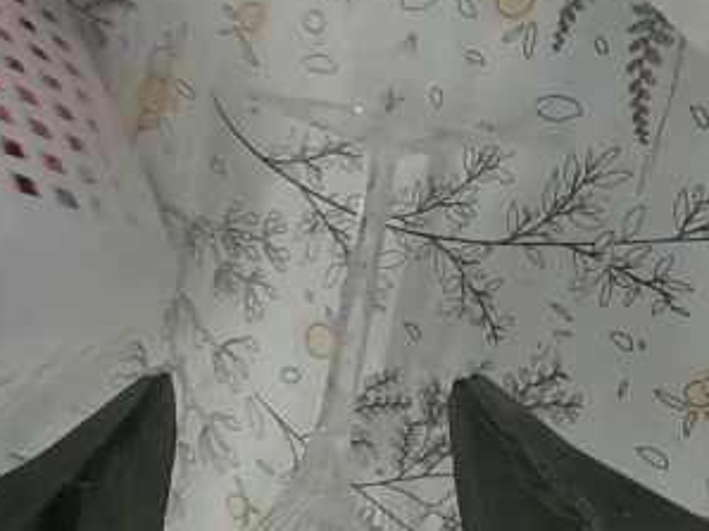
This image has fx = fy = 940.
Prompt: What's the camera depth reading for the spot at pixel <617, 453>?
[1] 3.4 inches [2] 5.1 inches [3] 7.5 inches
Response: [3]

Prompt: Any idea how far the spot at pixel <303, 503> is from the spot at pixel <86, 291>?
[1] 1.6 inches [2] 3.0 inches
Response: [2]

Prompt: What's the depth to the spot at pixel <600, 177>?
[1] 16.7 inches [2] 7.6 inches [3] 11.3 inches [4] 24.6 inches
Response: [2]

Prompt: Work out how far the spot at pixel <322, 501> is from the camera's viewpoint.
[1] 4.8 inches [2] 9.2 inches
Response: [2]

Prompt: What distance is the spot at pixel <86, 291> from the camera at?
[1] 17.6 inches [2] 4.2 inches [3] 36.0 inches [4] 8.6 inches
Response: [4]

